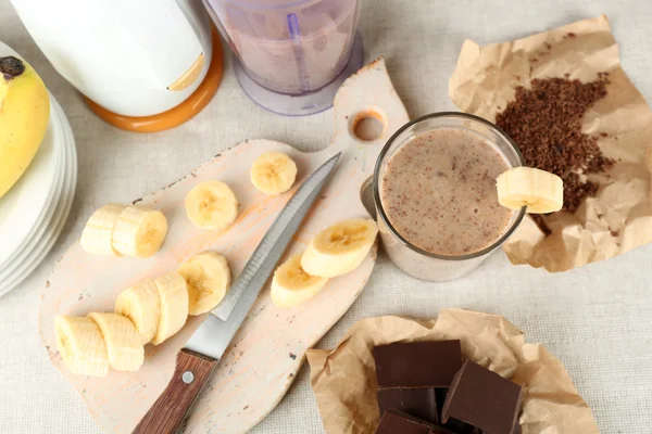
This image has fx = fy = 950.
The glass of smoothie near (444, 194) lies at roughly 55.7 cm from the camera.
In camera coordinates, the banana slice near (339, 247) has a depth of 56.8 cm.
From where the picture was taken, the blender base near (176, 111) is about 63.1 cm away.
The dark chocolate piece near (417, 364) sits 55.5 cm from the camera.
The spot at pixel (413, 89) appears at a camera distance of 63.9 cm.
